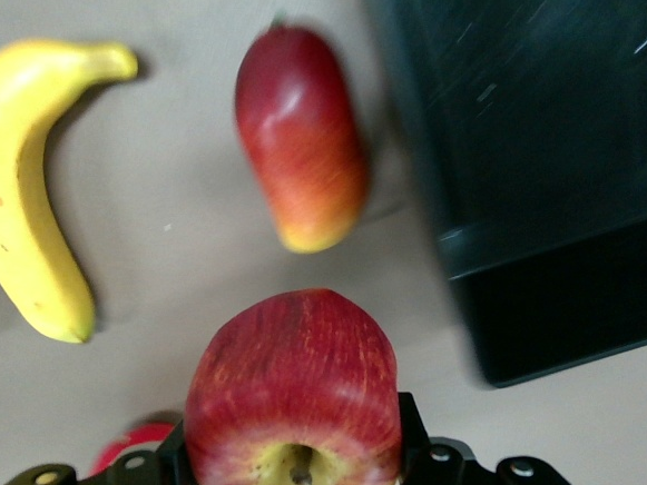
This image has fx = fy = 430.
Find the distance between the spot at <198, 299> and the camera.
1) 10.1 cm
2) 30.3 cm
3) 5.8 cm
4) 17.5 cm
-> 2) 30.3 cm
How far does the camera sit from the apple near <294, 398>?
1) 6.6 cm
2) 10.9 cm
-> 2) 10.9 cm
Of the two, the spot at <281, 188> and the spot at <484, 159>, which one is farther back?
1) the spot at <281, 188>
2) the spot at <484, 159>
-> 2) the spot at <484, 159>
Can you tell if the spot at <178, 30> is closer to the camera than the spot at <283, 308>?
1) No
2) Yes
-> 1) No
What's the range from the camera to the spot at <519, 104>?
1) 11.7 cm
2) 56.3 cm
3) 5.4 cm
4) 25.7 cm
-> 4) 25.7 cm
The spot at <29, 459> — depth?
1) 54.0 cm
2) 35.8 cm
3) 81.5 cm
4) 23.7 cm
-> 2) 35.8 cm
